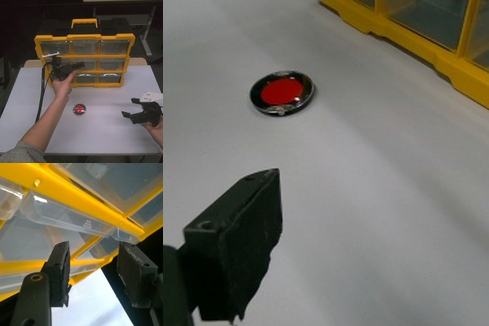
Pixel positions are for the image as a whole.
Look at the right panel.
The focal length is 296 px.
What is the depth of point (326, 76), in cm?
31.5
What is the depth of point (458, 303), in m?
0.17
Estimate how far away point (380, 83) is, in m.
0.30
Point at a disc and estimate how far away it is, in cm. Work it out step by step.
Pixel: (281, 92)
Edges: (257, 106), (310, 80)
Span in the image = sqrt((310 - 257)^2 + (106 - 80)^2) = 59 px
True span ≈ 5.8 cm
Depth = focal length * true span / span in the image = 296 * 5.8 / 59 = 29.1 cm
